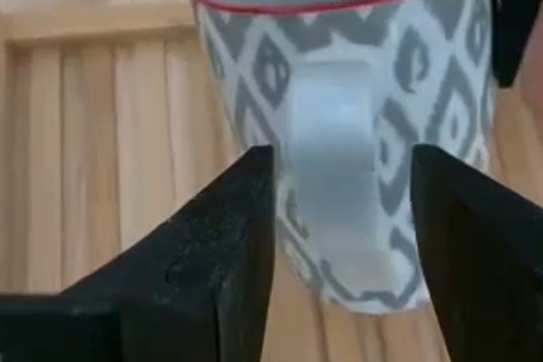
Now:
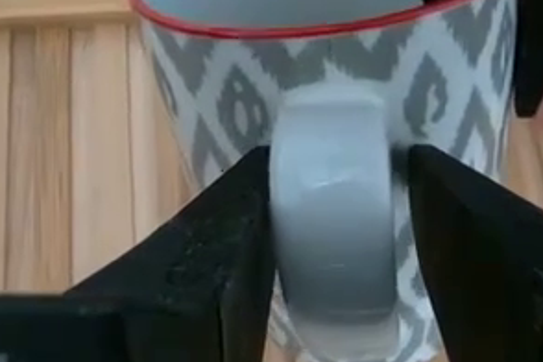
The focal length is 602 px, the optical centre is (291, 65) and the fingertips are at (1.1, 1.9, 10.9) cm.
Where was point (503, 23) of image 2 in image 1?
[475, 4]
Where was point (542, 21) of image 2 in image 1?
[514, 5]
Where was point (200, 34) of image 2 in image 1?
[241, 11]
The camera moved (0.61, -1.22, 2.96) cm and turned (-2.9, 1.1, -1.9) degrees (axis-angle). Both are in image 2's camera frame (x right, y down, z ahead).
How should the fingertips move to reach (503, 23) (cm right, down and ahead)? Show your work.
In image 1: (475, 4)
Lens distortion: small
Without the rotation = (475, 4) rotated by (2.9, -1.1, 1.9) degrees = (466, -21)
Parallax in y = -21 - 23 = -44 px
Pixels from centre = -21 - 65 = -86 px
Depth = (focal length · move down - pixels from centre · move ahead) / parallax = (602 · (-1.22) - (-86) · 2.96) / (-44) = (-734.44 - (-254.56)) / (-44) = -479.88 / (-44) = 10.9 cm
Right of the camera = (x - centre x) · depth / focal length = (503 - 291) · 10.9 / 602 = 3.8 cm
Down from the camera = (y - centre y) · depth / focal length = (23 - 65) · 10.9 / 602 = -0.8 cm
From the fingertips = (right, down, depth) - fingertips = (3.8, -0.8, 10.9) - (1.1, 1.9, 10.9) = (2.7, -2.7, 0.0) cm
Is that point where the fingertips would close? no
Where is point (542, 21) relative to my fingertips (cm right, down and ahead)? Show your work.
In image 1: (514, 5)
Lens distortion: small
Without the rotation = (514, 5) rotated by (2.9, -1.1, 1.9) degrees = (505, -18)
Parallax in y = -18 - 21 = -39 px
Pixels from centre = -18 - 65 = -83 px
Depth = (focal length · move down - pixels from centre · move ahead) / parallax = (602 · (-1.22) - (-83) · 2.96) / (-39) = (-734.44 - (-245.68)) / (-39) = -488.76 / (-39) = 12.5 cm
Right of the camera = (x - centre x) · depth / focal length = (542 - 291) · 12.5 / 602 = 5.2 cm
Down from the camera = (y - centre y) · depth / focal length = (21 - 65) · 12.5 / 602 = -0.9 cm
From the fingertips = (right, down, depth) - fingertips = (5.2, -0.9, 12.5) - (1.1, 1.9, 10.9) = (4.1, -2.8, 1.6) cm
Is that point where the fingertips would close? no
